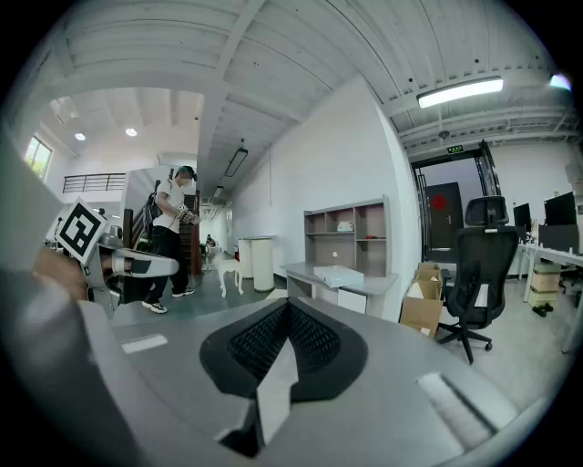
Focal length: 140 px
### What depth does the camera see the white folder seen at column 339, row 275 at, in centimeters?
85.1 cm

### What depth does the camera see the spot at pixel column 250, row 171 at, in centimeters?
326.5 cm

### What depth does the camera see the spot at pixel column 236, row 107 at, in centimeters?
152.4 cm

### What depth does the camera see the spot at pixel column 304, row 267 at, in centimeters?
135.8 cm

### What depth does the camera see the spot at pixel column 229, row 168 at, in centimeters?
263.5 cm

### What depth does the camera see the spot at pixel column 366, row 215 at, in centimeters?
111.6 cm

